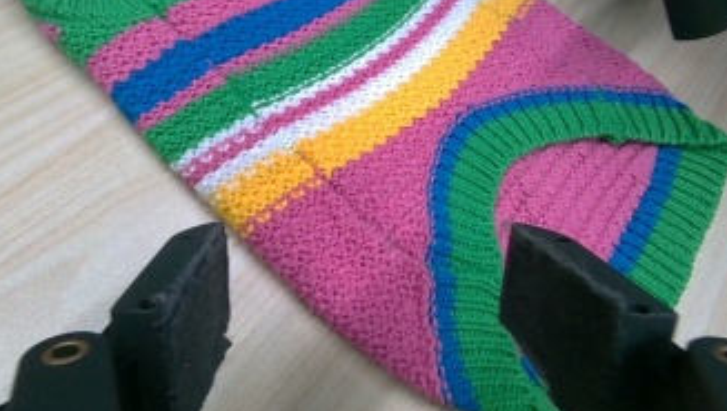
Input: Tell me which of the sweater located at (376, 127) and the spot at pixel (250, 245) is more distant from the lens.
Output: The sweater located at (376, 127)
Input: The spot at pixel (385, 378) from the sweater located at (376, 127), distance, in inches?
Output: 3.1 in
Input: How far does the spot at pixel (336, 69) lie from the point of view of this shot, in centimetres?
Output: 17.3 cm
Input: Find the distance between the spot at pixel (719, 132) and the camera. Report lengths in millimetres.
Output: 187 mm
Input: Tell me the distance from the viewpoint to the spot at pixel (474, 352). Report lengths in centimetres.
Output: 13.1 cm
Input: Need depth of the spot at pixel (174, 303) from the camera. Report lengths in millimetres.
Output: 69 mm
